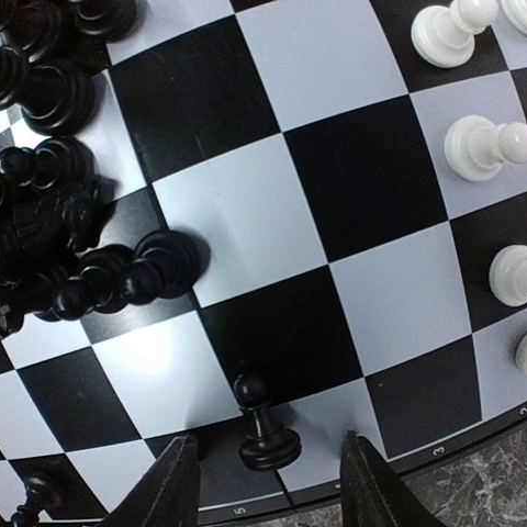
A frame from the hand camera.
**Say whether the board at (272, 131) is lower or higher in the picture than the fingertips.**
higher

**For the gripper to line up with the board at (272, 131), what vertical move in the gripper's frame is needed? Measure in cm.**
7.9 up

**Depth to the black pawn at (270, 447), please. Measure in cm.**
8.4

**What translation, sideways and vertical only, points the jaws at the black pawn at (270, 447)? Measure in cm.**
0.0 right, 1.1 up

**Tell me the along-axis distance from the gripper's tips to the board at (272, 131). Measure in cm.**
2.2

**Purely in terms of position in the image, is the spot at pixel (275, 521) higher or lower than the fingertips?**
lower

